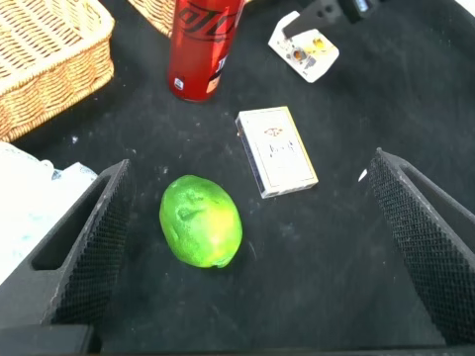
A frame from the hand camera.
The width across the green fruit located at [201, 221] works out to 0.065m.
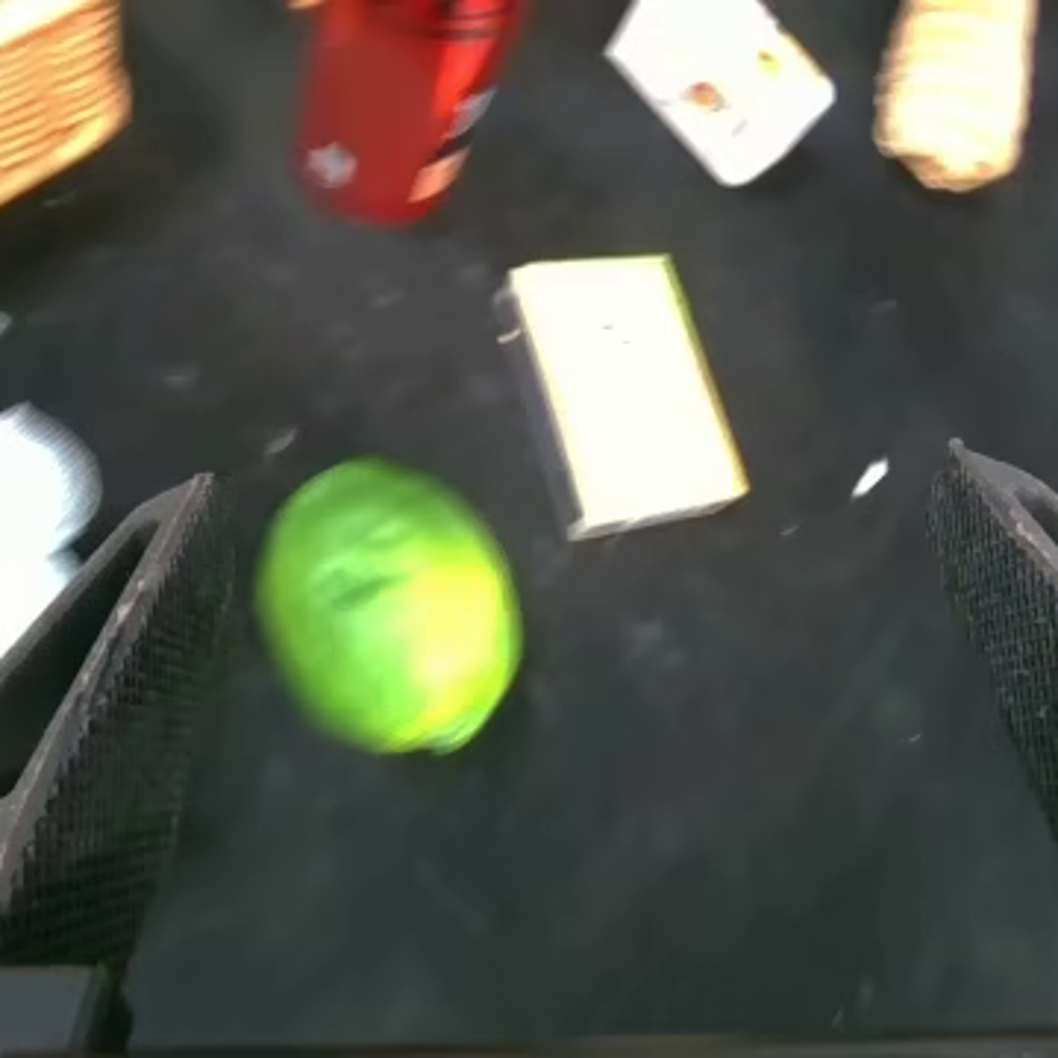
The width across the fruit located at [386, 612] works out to 0.069m.
